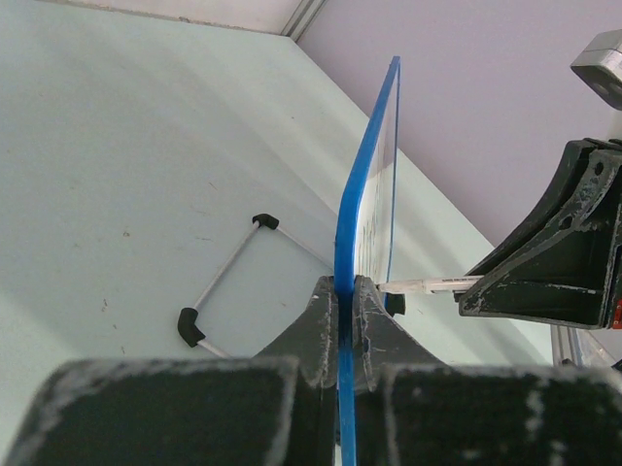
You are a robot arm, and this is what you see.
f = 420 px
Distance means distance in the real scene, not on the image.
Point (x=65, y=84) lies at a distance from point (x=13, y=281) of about 19 cm.
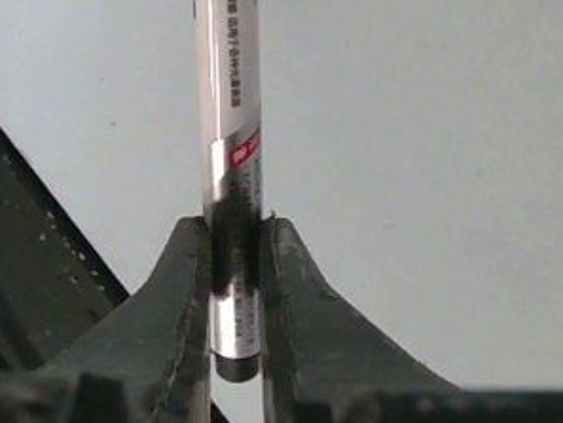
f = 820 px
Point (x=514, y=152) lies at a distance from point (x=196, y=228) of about 15 cm.
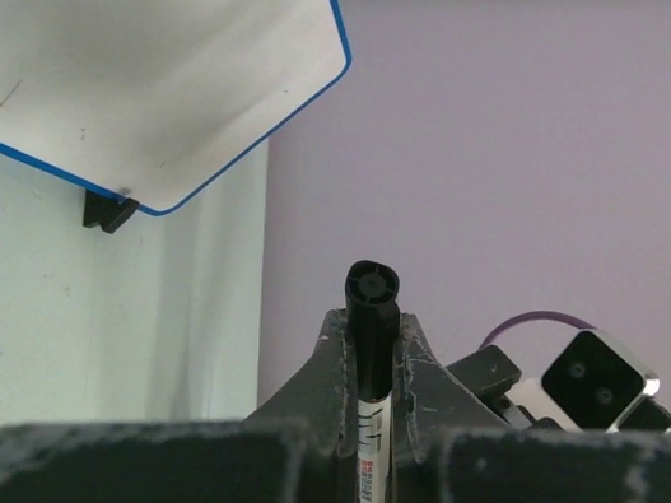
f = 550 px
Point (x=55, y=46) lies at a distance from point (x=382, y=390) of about 25 cm.
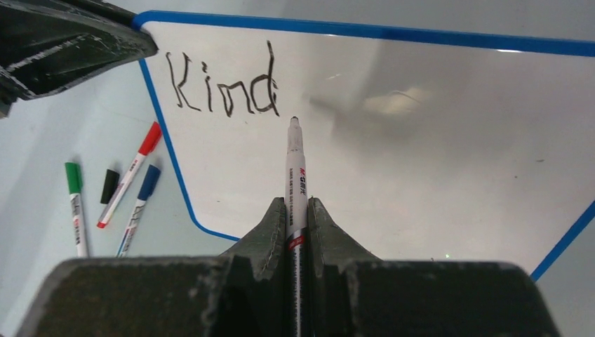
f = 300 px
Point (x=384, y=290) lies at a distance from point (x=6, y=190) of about 54 cm.
